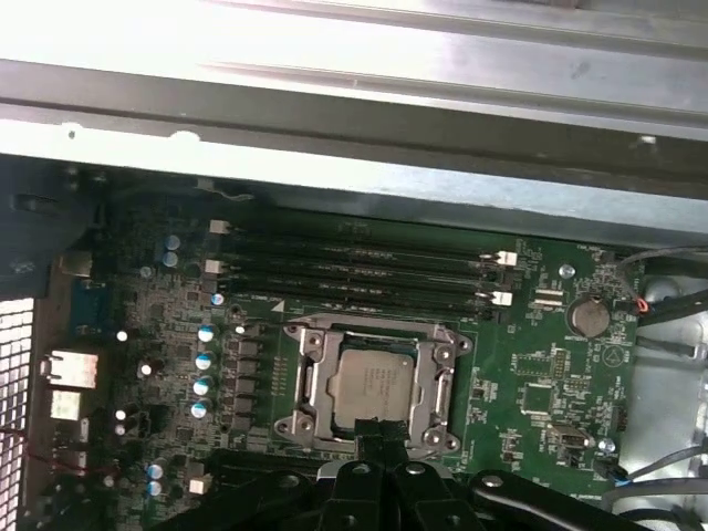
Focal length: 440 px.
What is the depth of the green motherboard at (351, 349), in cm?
24.8
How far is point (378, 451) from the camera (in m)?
0.130
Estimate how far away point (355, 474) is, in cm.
11.0
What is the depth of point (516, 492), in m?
0.105
